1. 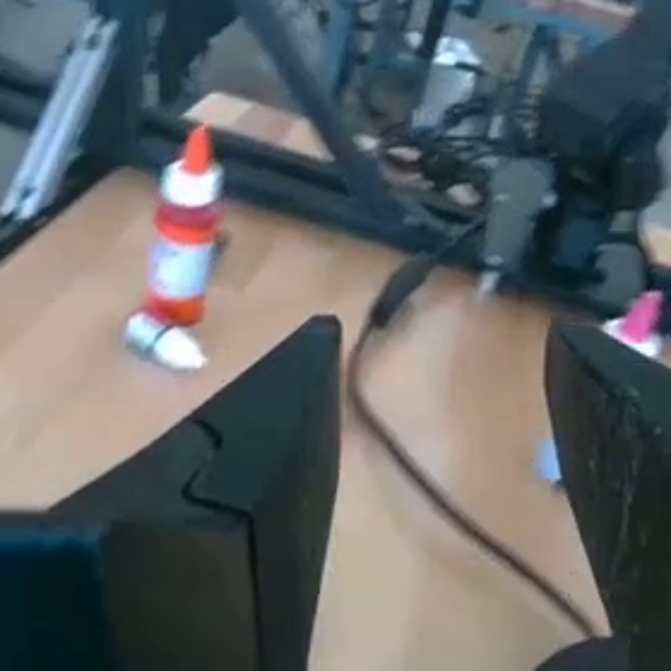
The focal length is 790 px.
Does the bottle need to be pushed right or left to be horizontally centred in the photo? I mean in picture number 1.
right

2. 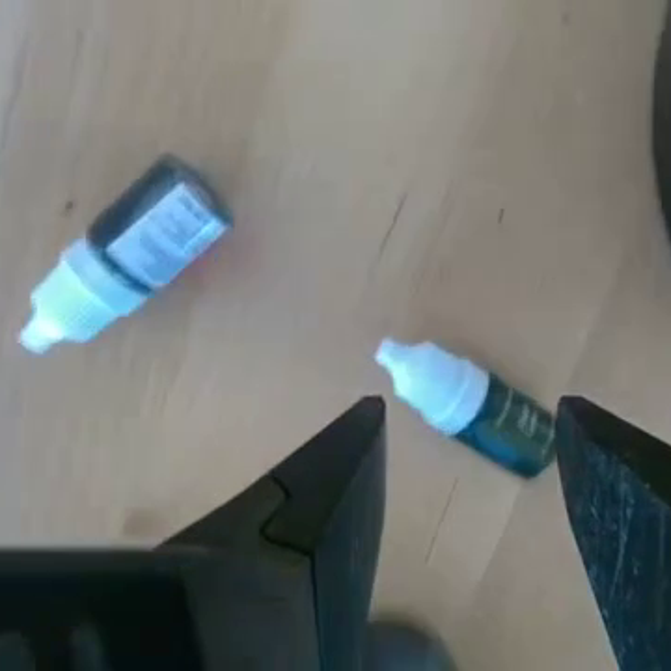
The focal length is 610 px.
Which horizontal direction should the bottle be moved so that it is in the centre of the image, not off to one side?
right

